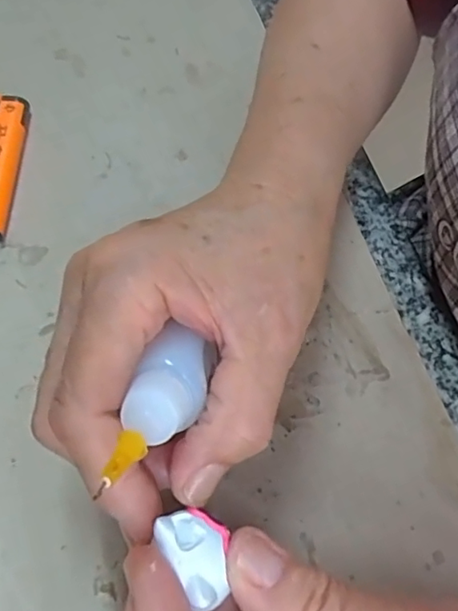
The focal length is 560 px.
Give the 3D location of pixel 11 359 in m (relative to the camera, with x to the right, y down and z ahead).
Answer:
(-0.092, 0.022, 0.245)

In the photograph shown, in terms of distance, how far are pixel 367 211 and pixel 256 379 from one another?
6.21 inches

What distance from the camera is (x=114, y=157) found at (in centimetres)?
28.6

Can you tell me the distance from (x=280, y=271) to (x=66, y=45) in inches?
8.97

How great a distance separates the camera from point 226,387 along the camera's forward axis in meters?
0.162

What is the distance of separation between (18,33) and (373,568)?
1.060 feet

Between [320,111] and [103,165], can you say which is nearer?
[320,111]

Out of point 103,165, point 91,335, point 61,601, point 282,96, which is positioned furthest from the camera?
point 103,165

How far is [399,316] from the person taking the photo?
0.263m

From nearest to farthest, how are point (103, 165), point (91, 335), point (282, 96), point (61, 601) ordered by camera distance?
point (91, 335) < point (61, 601) < point (282, 96) < point (103, 165)

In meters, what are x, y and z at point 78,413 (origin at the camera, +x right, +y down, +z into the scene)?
(-0.039, 0.027, 0.150)

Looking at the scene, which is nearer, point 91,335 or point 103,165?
point 91,335

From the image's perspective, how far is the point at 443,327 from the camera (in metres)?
0.262

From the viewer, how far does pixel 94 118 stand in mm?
296

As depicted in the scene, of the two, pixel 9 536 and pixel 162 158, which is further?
pixel 162 158

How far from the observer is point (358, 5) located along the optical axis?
10.24 inches

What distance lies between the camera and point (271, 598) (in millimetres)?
149

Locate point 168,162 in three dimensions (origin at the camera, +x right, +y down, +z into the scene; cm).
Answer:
(-3.1, -7.5, 28.6)

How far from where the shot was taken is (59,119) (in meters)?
0.295

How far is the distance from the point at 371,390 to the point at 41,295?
0.495ft

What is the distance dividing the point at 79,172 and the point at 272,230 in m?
0.147

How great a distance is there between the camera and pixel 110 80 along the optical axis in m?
0.309
